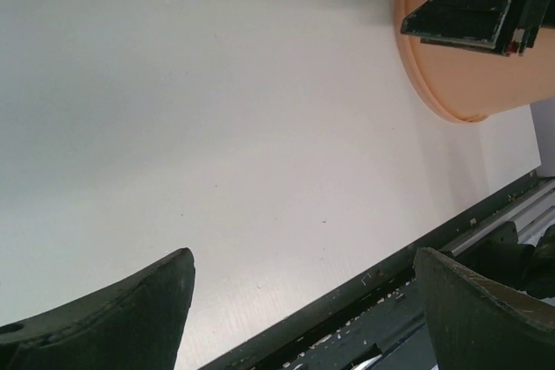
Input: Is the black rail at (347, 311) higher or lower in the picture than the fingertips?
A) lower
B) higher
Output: A) lower
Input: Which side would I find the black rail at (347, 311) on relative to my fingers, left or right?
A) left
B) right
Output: B) right
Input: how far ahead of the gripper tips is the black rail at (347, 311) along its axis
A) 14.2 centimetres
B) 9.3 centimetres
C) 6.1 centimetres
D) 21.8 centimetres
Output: B) 9.3 centimetres
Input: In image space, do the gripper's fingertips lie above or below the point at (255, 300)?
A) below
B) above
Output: B) above
